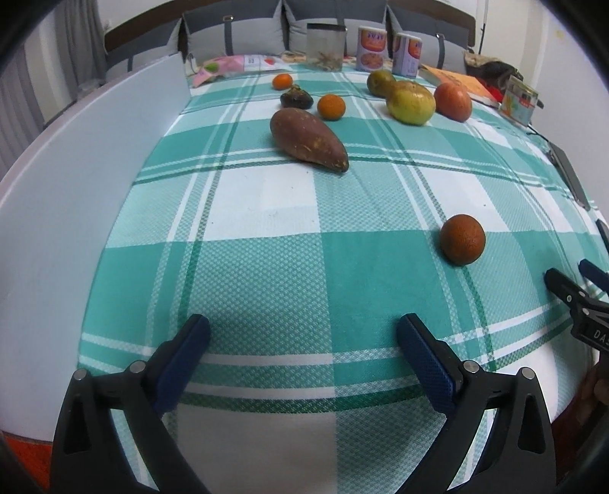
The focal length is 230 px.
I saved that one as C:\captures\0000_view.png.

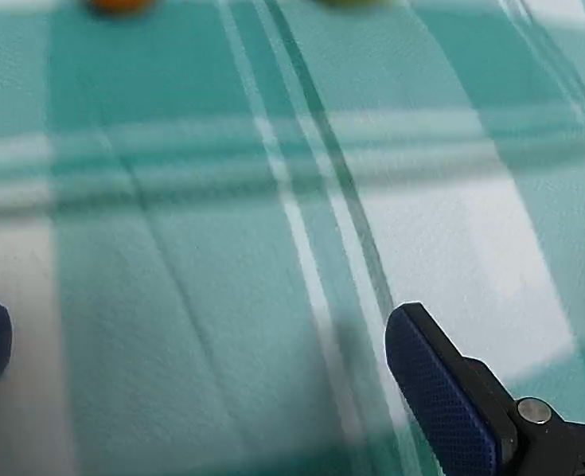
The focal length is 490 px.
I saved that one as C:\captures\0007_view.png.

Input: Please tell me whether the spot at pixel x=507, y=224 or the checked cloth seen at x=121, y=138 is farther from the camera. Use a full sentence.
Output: As for the spot at pixel x=507, y=224 and the checked cloth seen at x=121, y=138, the farther away is the spot at pixel x=507, y=224.
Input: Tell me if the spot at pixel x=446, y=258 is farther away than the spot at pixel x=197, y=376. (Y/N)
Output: Y
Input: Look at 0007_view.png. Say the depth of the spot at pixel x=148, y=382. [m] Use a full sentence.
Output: The spot at pixel x=148, y=382 is at a depth of 0.120 meters.
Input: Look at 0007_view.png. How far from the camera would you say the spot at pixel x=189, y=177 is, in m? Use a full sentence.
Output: From where the picture was taken, the spot at pixel x=189, y=177 is about 0.148 meters away.
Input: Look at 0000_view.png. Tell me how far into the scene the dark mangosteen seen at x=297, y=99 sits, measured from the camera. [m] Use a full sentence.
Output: The dark mangosteen seen at x=297, y=99 has a depth from the camera of 0.241 meters.
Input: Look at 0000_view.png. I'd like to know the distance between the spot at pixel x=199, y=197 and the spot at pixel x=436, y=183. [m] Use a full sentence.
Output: The distance of the spot at pixel x=199, y=197 from the spot at pixel x=436, y=183 is about 0.195 meters.
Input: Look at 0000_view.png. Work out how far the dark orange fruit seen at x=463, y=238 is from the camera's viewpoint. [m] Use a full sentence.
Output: The range from the camera to the dark orange fruit seen at x=463, y=238 is 0.114 meters.
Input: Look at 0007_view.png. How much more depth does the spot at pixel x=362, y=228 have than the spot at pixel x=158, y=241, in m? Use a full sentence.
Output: Relative to the spot at pixel x=158, y=241, the spot at pixel x=362, y=228 is further back by 0.021 meters.
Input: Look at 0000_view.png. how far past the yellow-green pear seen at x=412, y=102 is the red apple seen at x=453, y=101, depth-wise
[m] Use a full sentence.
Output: Seen from the camera, the red apple seen at x=453, y=101 lies further off than the yellow-green pear seen at x=412, y=102 by about 0.032 meters.
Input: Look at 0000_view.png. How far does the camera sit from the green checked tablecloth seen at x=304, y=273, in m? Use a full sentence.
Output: The green checked tablecloth seen at x=304, y=273 lies at roughly 0.128 meters from the camera.
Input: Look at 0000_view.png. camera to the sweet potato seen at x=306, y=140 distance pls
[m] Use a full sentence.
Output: The range from the camera to the sweet potato seen at x=306, y=140 is 0.165 meters.
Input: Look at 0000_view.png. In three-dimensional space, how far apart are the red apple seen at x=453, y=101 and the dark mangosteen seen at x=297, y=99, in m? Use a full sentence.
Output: The distance of the red apple seen at x=453, y=101 from the dark mangosteen seen at x=297, y=99 is about 0.234 meters.
